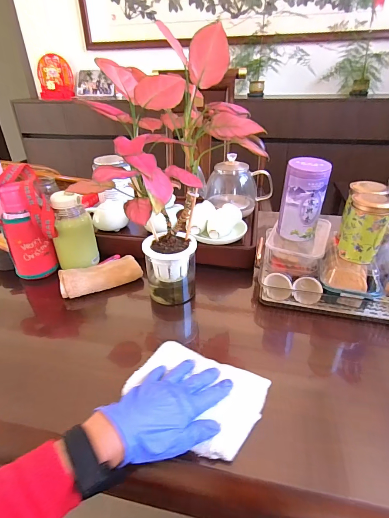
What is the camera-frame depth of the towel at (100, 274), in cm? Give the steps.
Edge pixels: (59, 287), (140, 266)
Physical size parallel to the image plane ≈ 18.9 cm
Size in pixels = √((140 − 59)² + (287 − 266)²) = 84 px
Focal length ≈ 300 px
Distance = focal length × physical size ÷ size in pixels = 300 × 18.9 ÷ 84 = 67.5 cm
